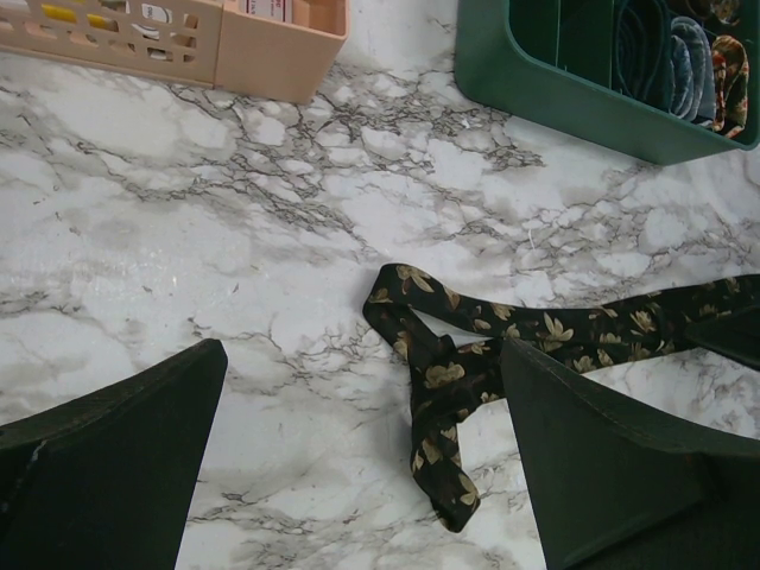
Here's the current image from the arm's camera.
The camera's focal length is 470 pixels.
the peach perforated desk organizer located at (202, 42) sideways correction (meters; use signs: + is right): -0.100
the green tray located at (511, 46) lateral side vs the fingertips: right
forward reach from the fingertips to the green tray (meters): 0.262
